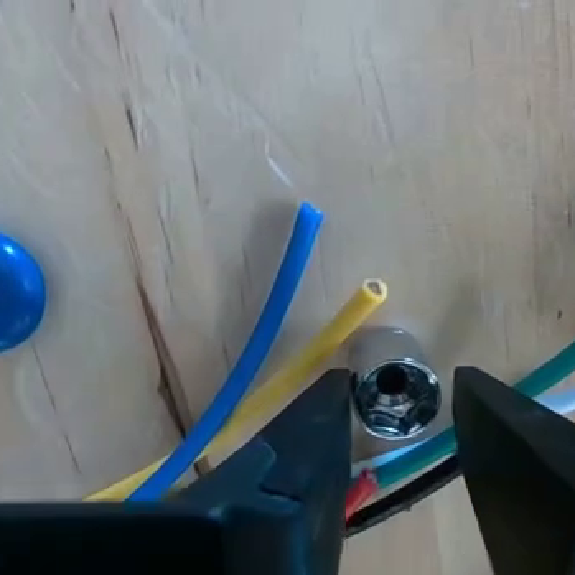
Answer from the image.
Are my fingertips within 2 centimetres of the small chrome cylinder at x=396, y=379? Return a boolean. True
